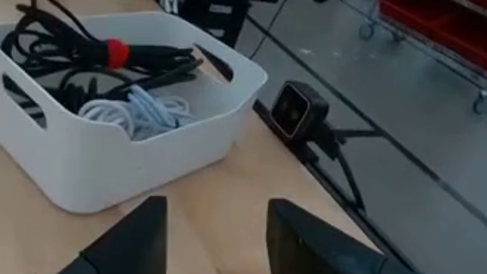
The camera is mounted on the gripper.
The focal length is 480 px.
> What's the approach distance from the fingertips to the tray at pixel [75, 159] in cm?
18.5
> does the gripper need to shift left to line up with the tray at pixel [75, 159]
yep
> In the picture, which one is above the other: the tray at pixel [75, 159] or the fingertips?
the tray at pixel [75, 159]
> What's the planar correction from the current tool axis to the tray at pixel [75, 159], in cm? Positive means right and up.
[-7.8, -6.0]
